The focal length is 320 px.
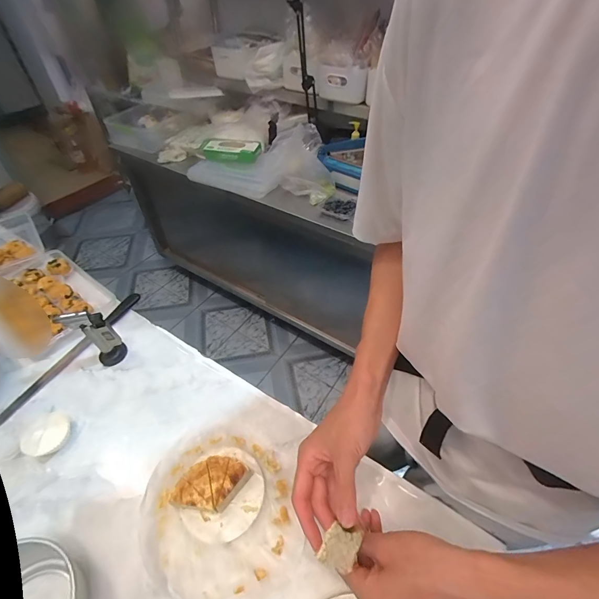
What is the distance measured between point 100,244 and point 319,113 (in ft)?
5.223

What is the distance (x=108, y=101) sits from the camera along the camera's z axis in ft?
6.525

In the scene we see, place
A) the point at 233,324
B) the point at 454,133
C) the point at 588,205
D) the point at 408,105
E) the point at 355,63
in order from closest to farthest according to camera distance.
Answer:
the point at 588,205
the point at 454,133
the point at 408,105
the point at 355,63
the point at 233,324

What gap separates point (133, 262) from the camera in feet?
6.378

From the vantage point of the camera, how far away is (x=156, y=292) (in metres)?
1.843

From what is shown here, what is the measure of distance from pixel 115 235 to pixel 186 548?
209.6 cm

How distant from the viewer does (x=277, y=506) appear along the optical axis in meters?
0.508

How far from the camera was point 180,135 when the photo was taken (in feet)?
4.624

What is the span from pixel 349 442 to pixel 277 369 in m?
1.237

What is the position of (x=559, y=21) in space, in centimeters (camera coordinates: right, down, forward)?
(12.6, -13.5, 15.8)

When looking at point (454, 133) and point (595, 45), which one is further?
point (454, 133)

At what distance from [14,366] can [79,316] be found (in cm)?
22.8

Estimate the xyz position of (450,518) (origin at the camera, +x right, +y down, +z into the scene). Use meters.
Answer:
(0.236, 0.343, 0.507)

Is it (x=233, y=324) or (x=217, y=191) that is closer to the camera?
(x=217, y=191)

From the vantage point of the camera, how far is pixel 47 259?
0.828 meters

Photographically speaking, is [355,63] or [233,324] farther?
[233,324]

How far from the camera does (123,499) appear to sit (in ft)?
1.670

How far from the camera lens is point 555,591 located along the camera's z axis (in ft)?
0.831

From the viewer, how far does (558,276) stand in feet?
0.658

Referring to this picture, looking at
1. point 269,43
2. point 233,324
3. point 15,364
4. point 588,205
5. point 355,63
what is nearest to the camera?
point 588,205

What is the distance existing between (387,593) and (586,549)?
0.176 m

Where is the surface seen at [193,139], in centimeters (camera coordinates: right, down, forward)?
(-45.7, -68.9, 137.9)

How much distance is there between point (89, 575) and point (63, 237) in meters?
2.094
